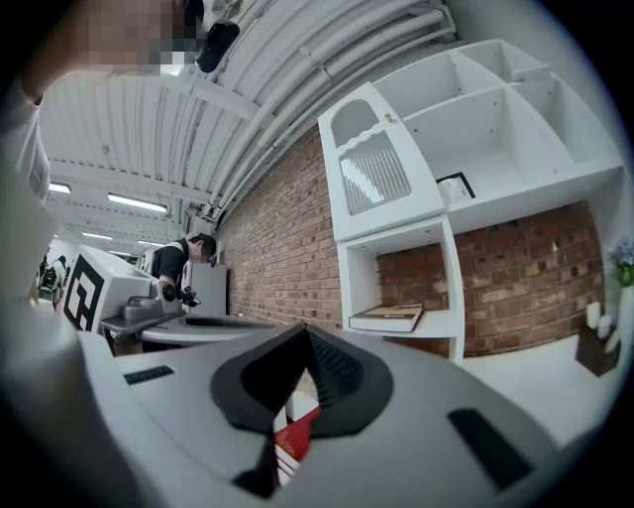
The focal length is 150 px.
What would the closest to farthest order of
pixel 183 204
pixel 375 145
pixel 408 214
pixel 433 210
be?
pixel 433 210 < pixel 408 214 < pixel 375 145 < pixel 183 204

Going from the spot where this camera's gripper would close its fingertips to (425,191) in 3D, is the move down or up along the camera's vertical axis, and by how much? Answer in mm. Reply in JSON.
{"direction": "up", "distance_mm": 190}

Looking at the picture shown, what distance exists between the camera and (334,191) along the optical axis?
0.46 metres

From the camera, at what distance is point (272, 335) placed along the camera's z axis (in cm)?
9.1

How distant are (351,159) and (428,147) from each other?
30.5 centimetres

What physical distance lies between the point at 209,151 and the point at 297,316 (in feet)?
7.53

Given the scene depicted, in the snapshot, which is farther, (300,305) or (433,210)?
(300,305)

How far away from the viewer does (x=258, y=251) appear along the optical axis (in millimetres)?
1487

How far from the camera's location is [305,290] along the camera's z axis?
0.95m

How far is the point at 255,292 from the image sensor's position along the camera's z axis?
1.44 m

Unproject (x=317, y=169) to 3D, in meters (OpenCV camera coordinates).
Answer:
(0.048, -0.619, 1.016)

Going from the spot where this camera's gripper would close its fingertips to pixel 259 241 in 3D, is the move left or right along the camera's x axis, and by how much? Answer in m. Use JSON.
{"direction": "left", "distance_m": 0.532}

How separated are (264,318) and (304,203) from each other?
106.0 centimetres

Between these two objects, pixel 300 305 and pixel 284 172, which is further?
pixel 284 172

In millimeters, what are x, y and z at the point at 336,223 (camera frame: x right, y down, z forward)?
(77, -89, 444)

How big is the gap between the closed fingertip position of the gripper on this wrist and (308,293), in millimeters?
844

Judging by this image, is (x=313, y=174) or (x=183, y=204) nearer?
(x=313, y=174)

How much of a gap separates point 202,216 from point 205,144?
1.49 meters

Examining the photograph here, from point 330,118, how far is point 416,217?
0.58 metres

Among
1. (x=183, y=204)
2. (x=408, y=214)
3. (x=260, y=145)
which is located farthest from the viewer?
(x=183, y=204)

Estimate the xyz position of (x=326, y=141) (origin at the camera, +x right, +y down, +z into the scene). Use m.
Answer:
(0.062, -0.451, 0.521)

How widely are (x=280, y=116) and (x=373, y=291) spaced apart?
1.48m

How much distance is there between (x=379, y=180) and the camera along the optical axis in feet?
1.19

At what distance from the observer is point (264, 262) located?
137.3cm

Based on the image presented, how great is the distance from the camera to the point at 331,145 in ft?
1.64

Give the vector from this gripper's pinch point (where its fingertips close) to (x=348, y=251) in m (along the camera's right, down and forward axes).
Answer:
(0.116, -0.058, 0.324)

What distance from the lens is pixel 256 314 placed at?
1.39 metres
